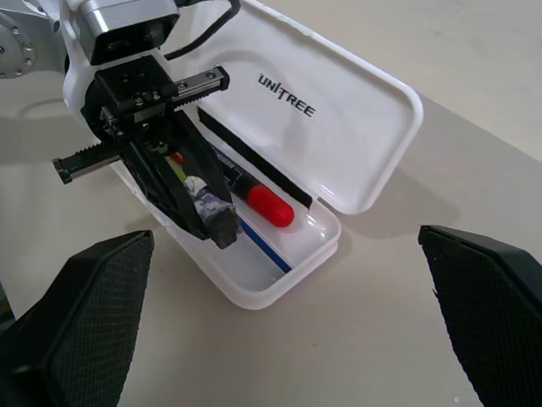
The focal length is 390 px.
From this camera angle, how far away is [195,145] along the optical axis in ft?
0.66

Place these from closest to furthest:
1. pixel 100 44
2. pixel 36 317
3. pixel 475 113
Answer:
1. pixel 36 317
2. pixel 100 44
3. pixel 475 113

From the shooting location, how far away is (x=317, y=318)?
219 mm

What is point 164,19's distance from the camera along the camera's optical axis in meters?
0.17

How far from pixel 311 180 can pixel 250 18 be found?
0.12 meters

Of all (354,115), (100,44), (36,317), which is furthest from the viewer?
(354,115)

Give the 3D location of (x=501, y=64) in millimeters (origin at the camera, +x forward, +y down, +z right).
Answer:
(402, -140, 232)

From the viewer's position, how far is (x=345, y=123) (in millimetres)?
240

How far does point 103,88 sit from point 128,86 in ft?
0.04

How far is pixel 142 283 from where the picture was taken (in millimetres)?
95

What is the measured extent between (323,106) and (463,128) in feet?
0.50

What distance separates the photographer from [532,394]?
0.207 feet

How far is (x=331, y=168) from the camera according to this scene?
25.7 centimetres

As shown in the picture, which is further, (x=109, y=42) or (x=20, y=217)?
(x=20, y=217)

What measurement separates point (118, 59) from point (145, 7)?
3.3cm

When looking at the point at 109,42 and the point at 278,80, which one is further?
the point at 278,80

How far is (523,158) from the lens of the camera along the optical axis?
30.8cm

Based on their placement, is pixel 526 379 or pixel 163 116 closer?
pixel 526 379

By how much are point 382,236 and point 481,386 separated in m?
0.18

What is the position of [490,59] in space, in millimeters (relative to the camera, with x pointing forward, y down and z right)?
(407, -147, 224)

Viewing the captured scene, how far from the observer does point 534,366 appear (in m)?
0.06

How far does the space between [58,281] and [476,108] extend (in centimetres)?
36.9

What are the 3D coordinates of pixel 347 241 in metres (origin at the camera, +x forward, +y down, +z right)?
(0.254, 0.025, 0.049)
